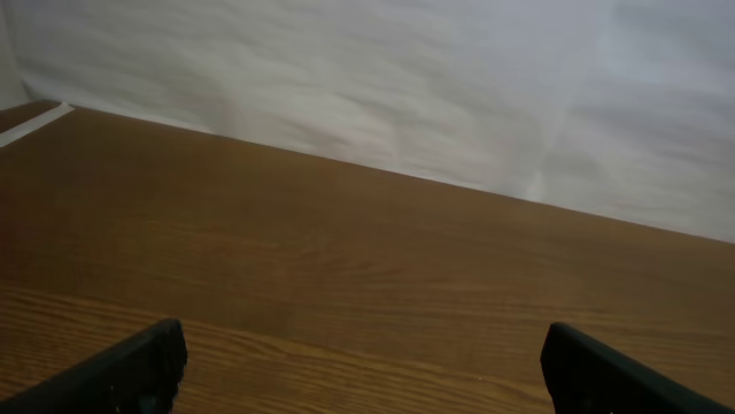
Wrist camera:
How far from the camera would you say pixel (60,266) is?

32.8 cm.

Let me know whether pixel (360,230) is farther from the camera than 67 cm.

No.

Please tell me the depth of pixel (462,75) as seen from the camera.

56.1 cm.

i need the depth for pixel (415,119)

59.8 cm.

i need the depth for pixel (644,222)

64.3 cm.

Camera distance of pixel (275,282)?

36.0 cm.

Depth estimate for pixel (430,212), please.

53.9 cm.

Report the point-to-point distance between pixel (60,266) and pixel (360,230).

30.1 cm.

